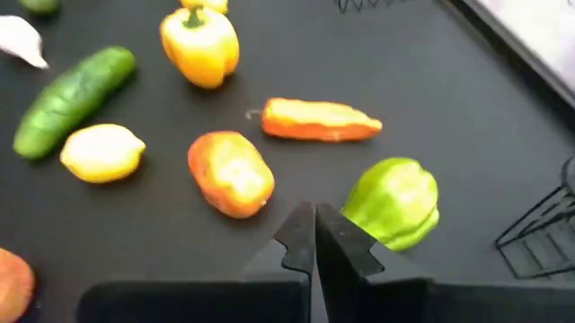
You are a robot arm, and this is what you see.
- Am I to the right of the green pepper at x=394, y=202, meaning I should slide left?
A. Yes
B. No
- B. No
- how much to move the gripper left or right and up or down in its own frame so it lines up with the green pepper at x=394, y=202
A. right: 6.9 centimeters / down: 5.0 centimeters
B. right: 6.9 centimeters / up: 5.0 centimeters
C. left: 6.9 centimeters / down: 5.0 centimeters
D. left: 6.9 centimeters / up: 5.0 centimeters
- A. right: 6.9 centimeters / down: 5.0 centimeters
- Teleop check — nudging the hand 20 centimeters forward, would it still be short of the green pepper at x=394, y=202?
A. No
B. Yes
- A. No
